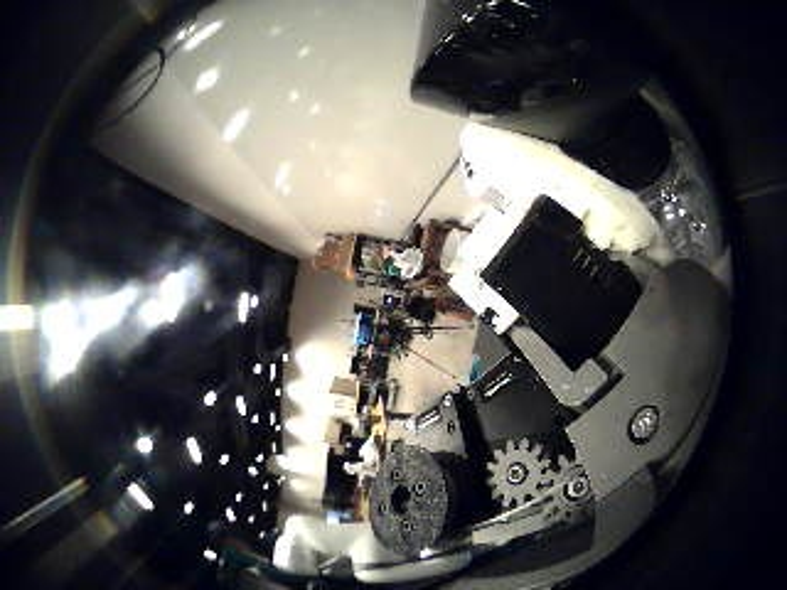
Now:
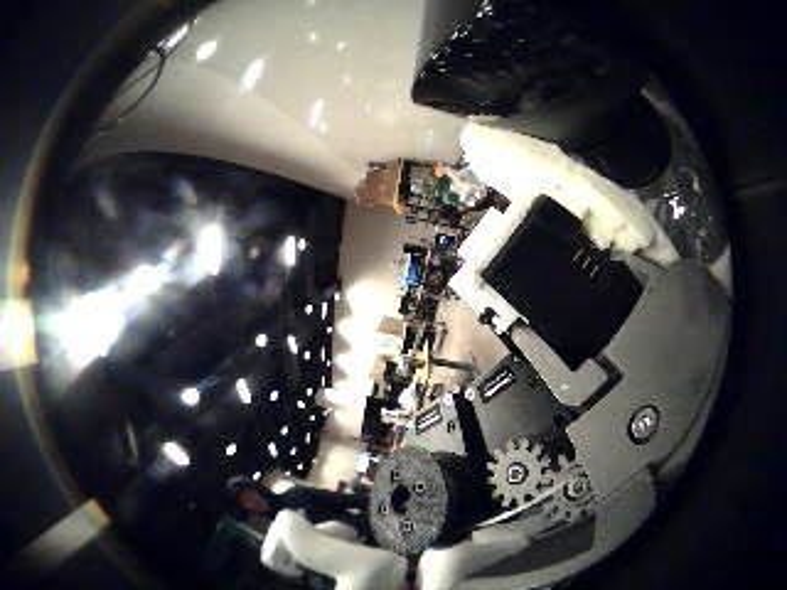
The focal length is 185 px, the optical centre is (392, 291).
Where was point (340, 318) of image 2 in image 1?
[289, 380]
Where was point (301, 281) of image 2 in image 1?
[250, 340]
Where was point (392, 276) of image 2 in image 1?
[340, 340]
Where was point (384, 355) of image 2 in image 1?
[338, 417]
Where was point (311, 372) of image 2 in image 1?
[260, 437]
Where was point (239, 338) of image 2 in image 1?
[189, 392]
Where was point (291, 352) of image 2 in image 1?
[239, 415]
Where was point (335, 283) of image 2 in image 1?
[284, 344]
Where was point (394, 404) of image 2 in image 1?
[356, 458]
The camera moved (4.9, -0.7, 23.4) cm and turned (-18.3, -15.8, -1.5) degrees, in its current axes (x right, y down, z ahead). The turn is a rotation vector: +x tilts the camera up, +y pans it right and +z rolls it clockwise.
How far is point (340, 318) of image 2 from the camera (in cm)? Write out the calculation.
Same point in image 1: (289, 380)
Lens distortion: too large to triangulate
Estimated depth ~ 616.3 cm
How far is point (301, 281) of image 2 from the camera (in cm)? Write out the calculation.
Same point in image 1: (250, 340)
Lens distortion: too large to triangulate
Estimated depth ~ 443.7 cm
